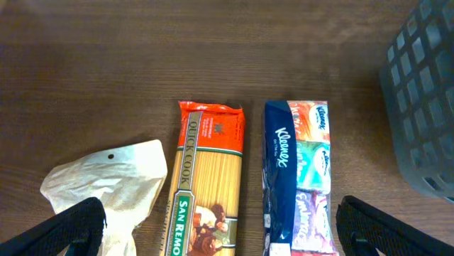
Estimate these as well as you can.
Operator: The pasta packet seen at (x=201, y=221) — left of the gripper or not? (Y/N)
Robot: Y
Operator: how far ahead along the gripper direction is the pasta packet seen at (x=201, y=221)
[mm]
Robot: 112 millimeters
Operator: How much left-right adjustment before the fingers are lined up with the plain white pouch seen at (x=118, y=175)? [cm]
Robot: 13.5 centimeters left
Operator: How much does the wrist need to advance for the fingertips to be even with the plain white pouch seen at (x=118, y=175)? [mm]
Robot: 162 millimeters
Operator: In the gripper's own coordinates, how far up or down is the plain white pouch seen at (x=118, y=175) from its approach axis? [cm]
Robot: 10.7 centimeters down
